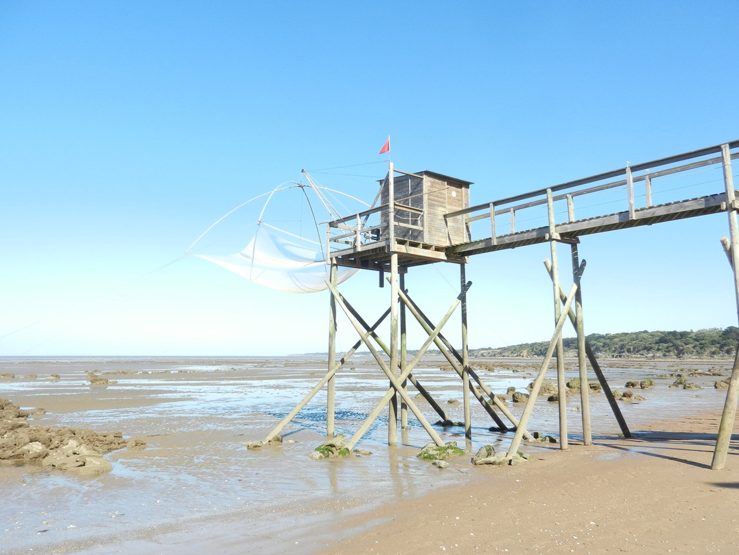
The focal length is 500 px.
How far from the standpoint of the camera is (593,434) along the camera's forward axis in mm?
15409

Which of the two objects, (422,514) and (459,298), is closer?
(422,514)

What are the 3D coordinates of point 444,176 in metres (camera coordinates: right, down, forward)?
(2.35, -3.13, 15.62)

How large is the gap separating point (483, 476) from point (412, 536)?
4071 millimetres

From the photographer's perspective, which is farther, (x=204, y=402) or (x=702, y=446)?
(x=204, y=402)

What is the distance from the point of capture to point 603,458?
10981 millimetres

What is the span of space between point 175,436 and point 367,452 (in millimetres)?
6901

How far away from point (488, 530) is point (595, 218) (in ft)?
25.1

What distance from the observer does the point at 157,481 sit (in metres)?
10.5

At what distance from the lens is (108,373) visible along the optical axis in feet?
174

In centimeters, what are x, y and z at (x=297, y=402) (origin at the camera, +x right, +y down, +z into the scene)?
(-384, 663, 2677)

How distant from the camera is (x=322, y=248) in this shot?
664 inches

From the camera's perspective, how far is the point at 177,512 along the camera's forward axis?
8331 mm

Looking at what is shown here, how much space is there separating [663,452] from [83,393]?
30586 millimetres

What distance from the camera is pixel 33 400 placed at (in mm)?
26498

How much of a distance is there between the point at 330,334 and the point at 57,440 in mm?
7785

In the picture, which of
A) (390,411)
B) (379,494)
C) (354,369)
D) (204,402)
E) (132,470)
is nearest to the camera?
(379,494)

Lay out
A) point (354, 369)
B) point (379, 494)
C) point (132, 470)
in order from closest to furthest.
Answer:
point (379, 494) → point (132, 470) → point (354, 369)

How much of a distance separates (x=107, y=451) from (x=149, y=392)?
20030mm

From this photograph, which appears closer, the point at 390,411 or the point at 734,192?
the point at 734,192

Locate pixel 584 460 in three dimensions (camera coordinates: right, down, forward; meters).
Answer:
(4.66, 3.96, 10.87)

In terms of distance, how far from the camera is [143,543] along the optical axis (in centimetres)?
687

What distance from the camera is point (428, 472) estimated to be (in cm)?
1083
